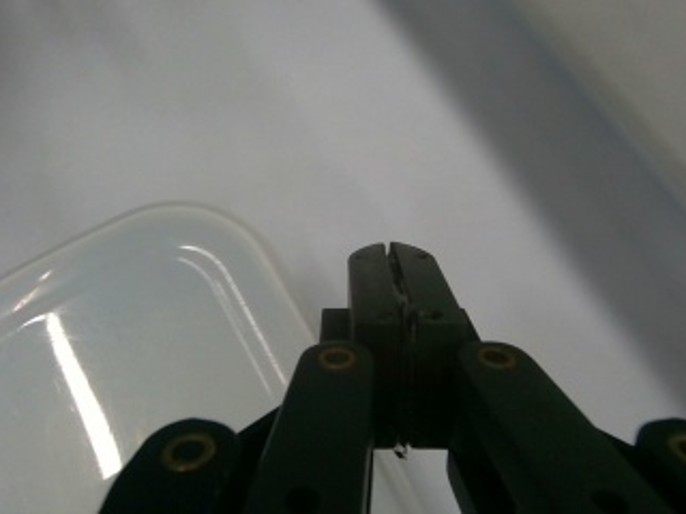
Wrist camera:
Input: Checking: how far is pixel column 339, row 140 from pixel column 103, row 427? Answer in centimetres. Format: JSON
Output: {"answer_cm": 13.7}
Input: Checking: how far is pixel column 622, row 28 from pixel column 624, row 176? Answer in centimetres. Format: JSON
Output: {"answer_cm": 5.4}
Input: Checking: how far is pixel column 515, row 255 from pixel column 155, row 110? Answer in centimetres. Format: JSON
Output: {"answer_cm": 15.8}
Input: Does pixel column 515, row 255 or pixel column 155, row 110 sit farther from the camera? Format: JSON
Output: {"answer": "pixel column 155, row 110"}
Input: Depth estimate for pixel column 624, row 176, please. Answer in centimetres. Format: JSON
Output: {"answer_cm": 16.8}
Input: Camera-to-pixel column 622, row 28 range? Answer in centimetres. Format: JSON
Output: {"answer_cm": 16.7}
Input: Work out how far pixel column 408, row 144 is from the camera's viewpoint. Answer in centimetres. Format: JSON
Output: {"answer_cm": 18.2}
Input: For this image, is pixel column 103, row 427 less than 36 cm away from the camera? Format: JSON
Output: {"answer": true}
